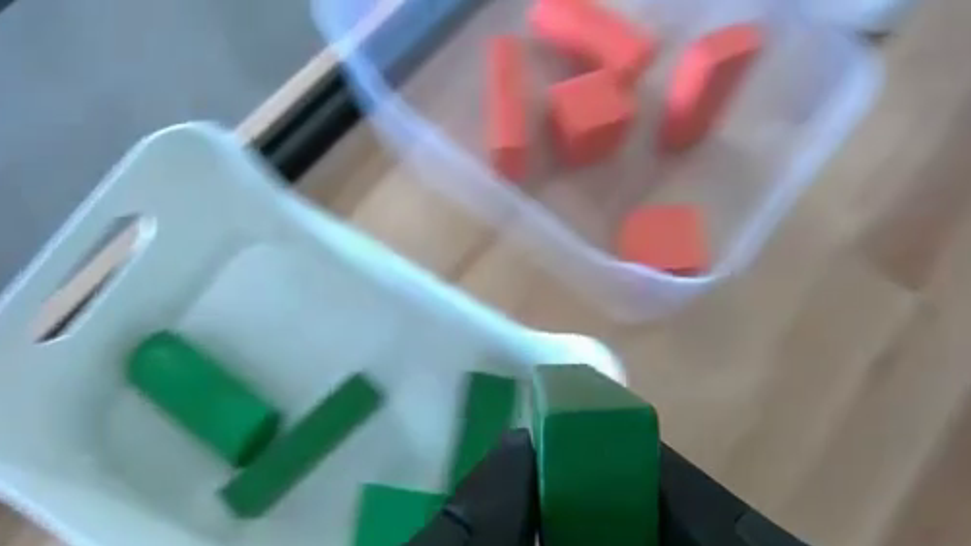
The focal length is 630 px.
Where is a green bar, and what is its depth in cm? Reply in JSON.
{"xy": [175, 374], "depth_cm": 25.6}
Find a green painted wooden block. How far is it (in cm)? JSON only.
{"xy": [394, 510], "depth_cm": 24.2}
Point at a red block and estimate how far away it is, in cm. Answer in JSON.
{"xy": [714, 66], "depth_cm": 26.9}
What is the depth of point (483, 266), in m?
0.307
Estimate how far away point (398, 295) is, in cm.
28.4
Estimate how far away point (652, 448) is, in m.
0.078
